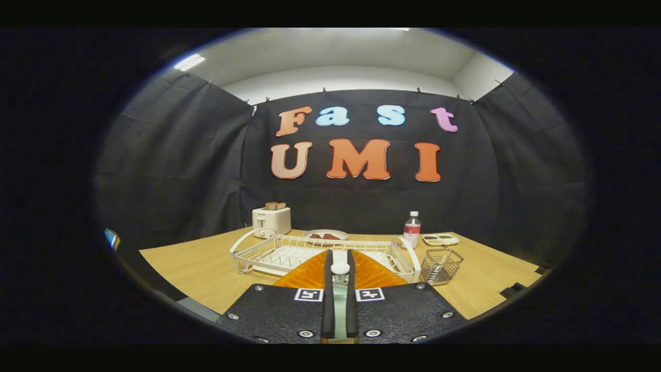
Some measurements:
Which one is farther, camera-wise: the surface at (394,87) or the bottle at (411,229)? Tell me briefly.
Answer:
Probably the surface at (394,87).
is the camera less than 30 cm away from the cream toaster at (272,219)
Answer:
No.
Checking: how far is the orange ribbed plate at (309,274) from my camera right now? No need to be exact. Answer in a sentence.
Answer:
The depth is 9 cm.
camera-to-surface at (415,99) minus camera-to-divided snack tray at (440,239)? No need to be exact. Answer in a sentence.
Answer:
The surface at (415,99) is farther by 20 cm.
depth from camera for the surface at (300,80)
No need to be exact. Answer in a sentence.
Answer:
I'd say 117 cm.
